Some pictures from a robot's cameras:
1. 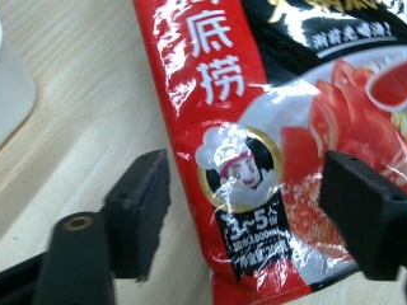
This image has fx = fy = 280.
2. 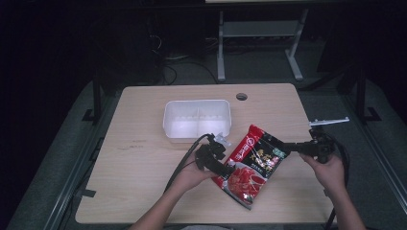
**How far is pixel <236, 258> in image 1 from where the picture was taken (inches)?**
4.9in

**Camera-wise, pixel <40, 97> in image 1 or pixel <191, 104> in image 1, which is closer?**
Pixel <191, 104> in image 1

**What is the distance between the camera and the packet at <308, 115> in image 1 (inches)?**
5.1in

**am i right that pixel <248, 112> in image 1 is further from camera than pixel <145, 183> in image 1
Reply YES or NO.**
YES

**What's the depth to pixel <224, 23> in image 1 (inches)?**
5.3in

